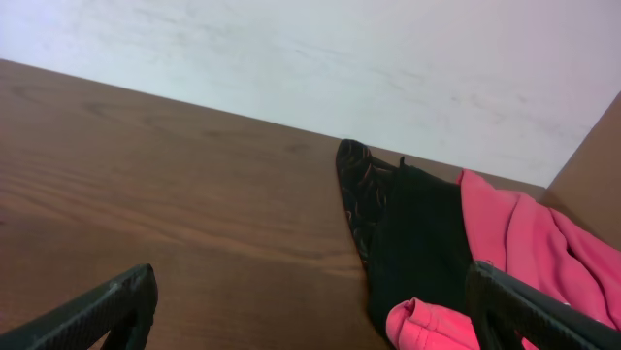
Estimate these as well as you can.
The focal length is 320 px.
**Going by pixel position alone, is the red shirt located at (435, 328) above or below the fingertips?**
below

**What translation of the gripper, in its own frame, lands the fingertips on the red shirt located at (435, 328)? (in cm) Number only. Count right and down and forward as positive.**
+9.3, +12.6, +9.0

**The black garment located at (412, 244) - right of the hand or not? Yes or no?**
yes

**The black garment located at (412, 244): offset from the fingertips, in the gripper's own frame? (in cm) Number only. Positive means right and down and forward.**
+12.2, +15.8, +23.2

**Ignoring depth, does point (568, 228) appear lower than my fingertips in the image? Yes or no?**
no

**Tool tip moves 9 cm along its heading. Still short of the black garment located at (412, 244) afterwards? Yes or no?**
yes

